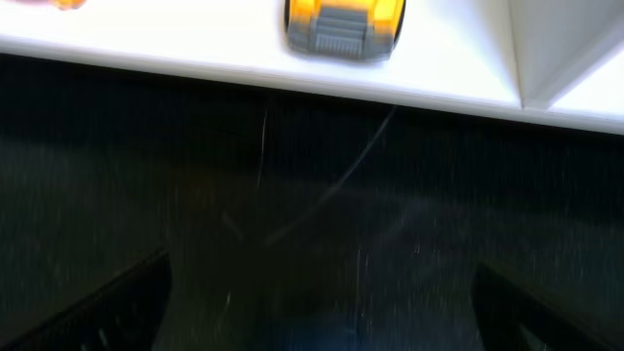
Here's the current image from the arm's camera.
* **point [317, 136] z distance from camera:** 26.8cm.
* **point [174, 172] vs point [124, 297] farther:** Point [174, 172].
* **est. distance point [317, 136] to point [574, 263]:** 21.5cm.
